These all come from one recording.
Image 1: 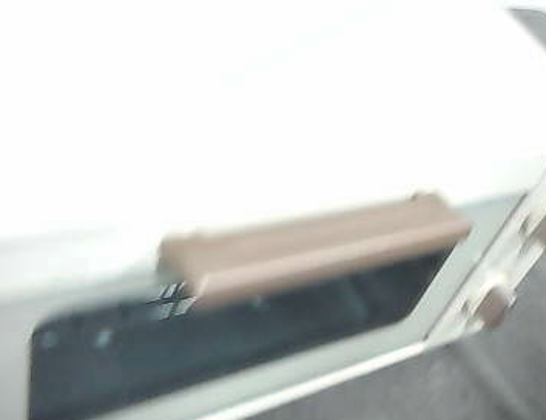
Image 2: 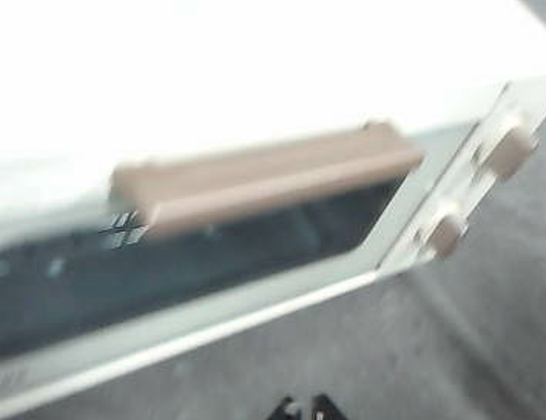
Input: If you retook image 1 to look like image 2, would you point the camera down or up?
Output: down
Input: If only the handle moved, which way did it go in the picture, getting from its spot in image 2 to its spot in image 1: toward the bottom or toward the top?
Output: toward the bottom
